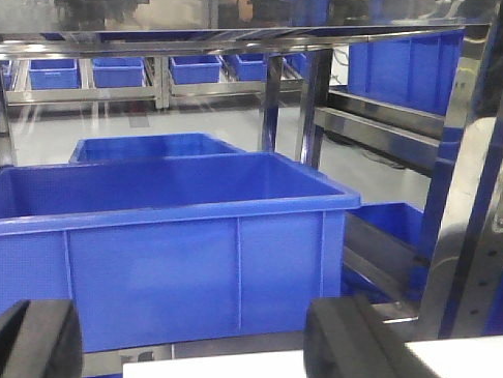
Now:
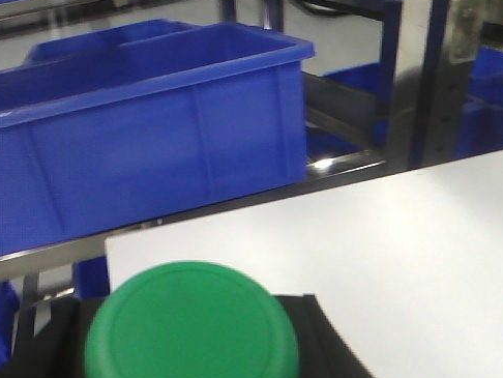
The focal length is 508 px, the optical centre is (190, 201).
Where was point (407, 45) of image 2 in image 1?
[453, 209]
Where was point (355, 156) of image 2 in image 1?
[388, 308]
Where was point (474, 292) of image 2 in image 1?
out of view
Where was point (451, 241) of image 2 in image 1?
out of view
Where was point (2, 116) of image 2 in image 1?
[44, 221]
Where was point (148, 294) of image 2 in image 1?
out of view
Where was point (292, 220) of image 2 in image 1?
hidden
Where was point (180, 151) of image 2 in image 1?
[213, 279]
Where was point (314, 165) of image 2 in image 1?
hidden
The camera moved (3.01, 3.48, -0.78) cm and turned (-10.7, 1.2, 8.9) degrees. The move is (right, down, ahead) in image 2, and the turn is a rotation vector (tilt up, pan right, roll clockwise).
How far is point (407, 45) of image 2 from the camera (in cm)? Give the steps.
Match in image 1: (453, 209)
Lens distortion: small
Corrected for the turn = (453, 209) rotated by (10.7, -1.2, -8.9) degrees = (436, 73)
Disparity in x = 436 − 407 = 29 px
Pixels from centre = 436 − 190 = 246 px
Depth = (focal length × move right − pixels from centre × move ahead) ÷ disparity = (508 × 3.01 − 246 × (-0.78)) ÷ 29 = (1529.08 − (-191.88)) ÷ 29 = 1720.96 ÷ 29 = 59.3 cm
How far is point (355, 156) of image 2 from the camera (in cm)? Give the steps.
Match in image 1: (388, 308)
Lens distortion: small
Corrected for the turn = (388, 308) rotated by (10.7, -1.2, -8.9) degrees = (379, 181)
Disparity in y = 181 − 156 = 25 px
Pixels from centre = 181 − 201 = -20 px
Depth = (focal length × move down − pixels from centre × move ahead) ÷ disparity = (508 × 3.48 − (-20) × (-0.78)) ÷ 25 = (1767.84 − 15.6) ÷ 25 = 1752.24 ÷ 25 = 70.1 cm
